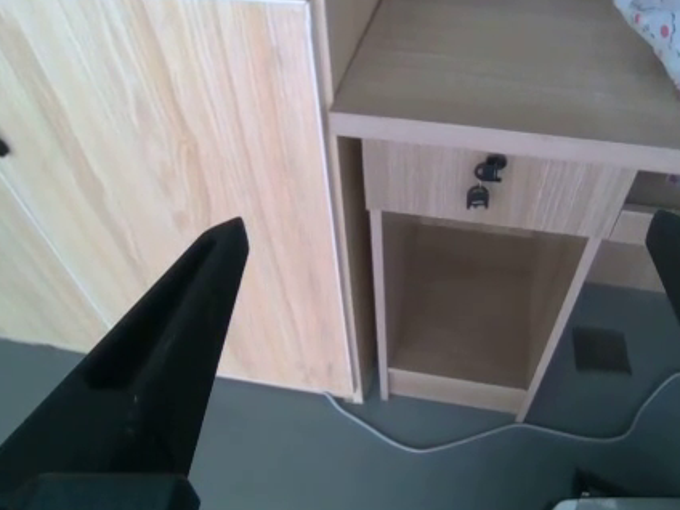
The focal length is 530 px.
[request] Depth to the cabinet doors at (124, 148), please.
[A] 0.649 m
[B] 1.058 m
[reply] A
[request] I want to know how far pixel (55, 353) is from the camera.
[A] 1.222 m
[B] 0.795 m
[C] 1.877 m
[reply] A
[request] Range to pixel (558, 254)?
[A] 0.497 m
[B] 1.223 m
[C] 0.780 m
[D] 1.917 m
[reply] C
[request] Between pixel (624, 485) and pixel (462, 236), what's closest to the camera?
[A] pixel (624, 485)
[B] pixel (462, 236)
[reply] A
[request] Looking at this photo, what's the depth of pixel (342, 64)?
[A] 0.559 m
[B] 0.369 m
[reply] A
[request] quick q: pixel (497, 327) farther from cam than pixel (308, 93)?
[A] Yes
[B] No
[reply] A
